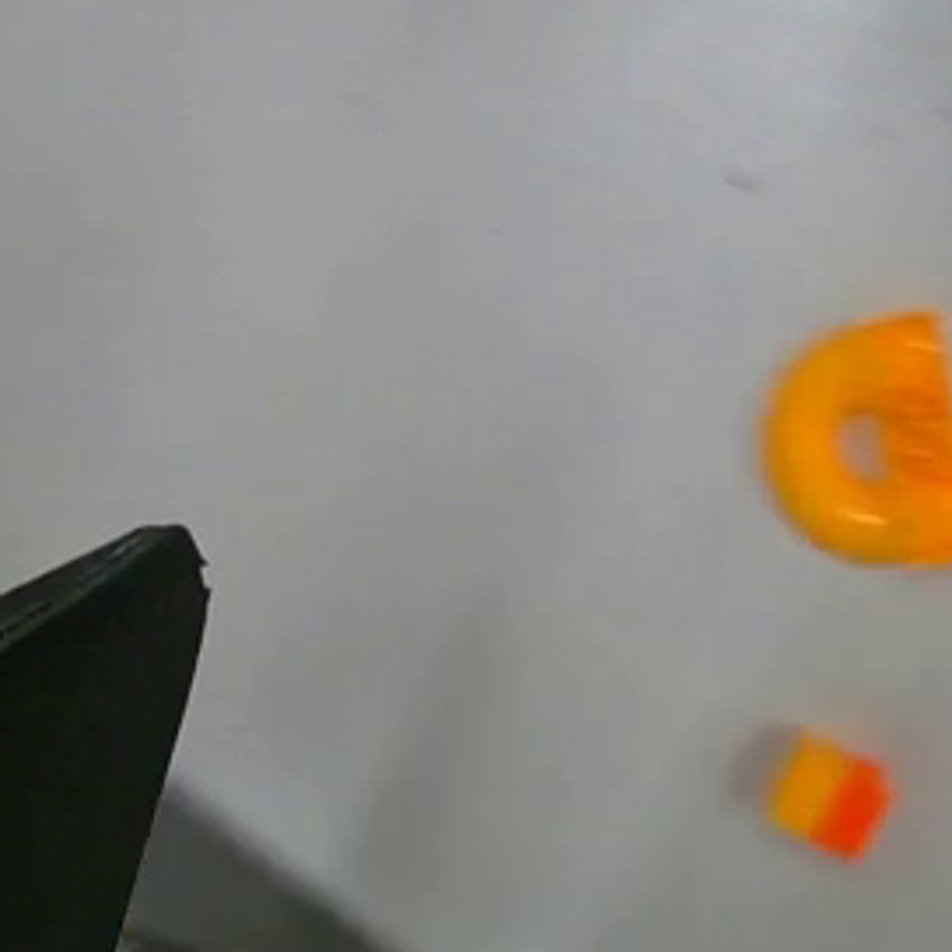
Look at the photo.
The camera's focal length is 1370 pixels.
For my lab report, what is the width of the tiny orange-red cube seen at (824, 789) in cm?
2.3

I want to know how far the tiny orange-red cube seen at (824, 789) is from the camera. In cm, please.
25.8

